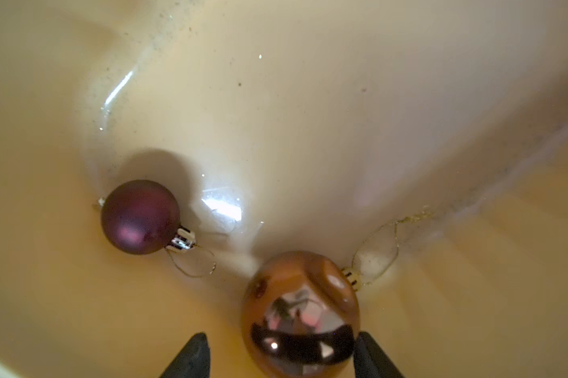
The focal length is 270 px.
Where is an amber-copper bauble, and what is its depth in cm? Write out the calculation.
Location: (301, 305)
Opposite edges: (243, 302), (356, 335)
Apparent span = sqrt((356 - 243)**2 + (335 - 302)**2) = 118 px
Physical span ~ 4.3 cm
Distance from the camera = focal length * physical span / apparent span = 270 * 4.3 / 118 = 9.8 cm
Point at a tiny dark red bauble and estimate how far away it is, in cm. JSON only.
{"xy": [141, 210], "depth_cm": 11.1}
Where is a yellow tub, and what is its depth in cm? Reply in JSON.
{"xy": [336, 101], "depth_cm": 10.6}
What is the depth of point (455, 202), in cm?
12.2
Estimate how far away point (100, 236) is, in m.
0.114
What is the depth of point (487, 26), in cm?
9.5
